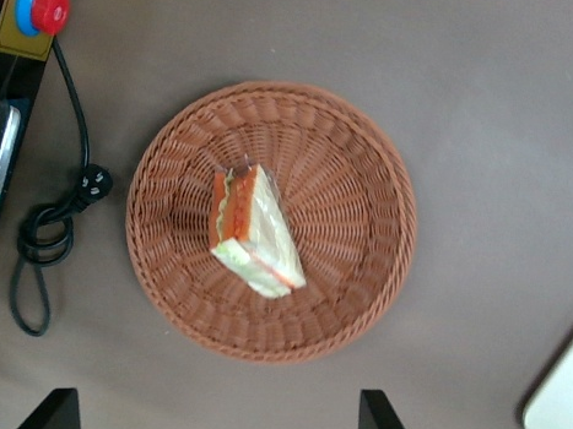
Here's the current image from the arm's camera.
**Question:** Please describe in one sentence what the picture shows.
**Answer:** The picture shows a wrapped sandwich in a round brown wicker basket on a grey surface, with a coiled black cable to the left and two dark gripper fingers at the lower edge.

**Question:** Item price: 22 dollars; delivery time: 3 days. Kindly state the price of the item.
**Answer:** 22 dollars

**Question:** What depth would a depth sensor at the camera report for the surface at (108, 384) (centimetres)?
**Answer:** 57.5 cm.

**Question:** From the camera's point of view, is the sandwich located at (253, 235) or the basket located at (341, 188) farther away?
**Answer:** The basket.

**Question:** How far is the sandwich located at (253, 235) to the basket located at (341, 188) (centimetres)?
**Answer:** 14.1 cm.

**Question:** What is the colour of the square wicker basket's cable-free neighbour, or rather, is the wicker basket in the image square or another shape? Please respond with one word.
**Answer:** Round

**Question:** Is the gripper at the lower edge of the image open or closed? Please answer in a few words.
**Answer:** The gripper is open.

